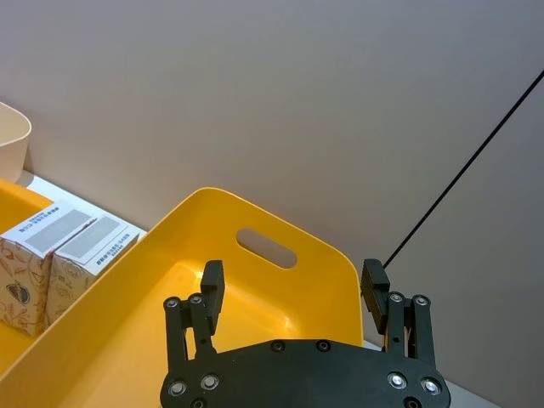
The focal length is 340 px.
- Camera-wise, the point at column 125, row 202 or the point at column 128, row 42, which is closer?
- The point at column 128, row 42.
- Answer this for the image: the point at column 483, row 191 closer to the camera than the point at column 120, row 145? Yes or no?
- Yes.
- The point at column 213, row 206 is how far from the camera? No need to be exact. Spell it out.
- Thirty-nine centimetres.
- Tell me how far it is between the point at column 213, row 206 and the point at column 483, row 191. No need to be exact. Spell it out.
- Twenty-nine centimetres.
